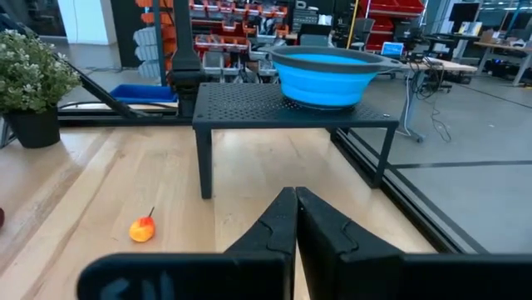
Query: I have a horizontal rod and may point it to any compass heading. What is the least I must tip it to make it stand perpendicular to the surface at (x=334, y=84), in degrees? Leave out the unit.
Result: 22
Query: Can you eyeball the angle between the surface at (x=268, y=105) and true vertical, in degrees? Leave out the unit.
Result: 89
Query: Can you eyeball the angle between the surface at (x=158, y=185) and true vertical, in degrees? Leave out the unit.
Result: 90
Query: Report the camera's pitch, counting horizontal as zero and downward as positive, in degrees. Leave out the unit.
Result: 27
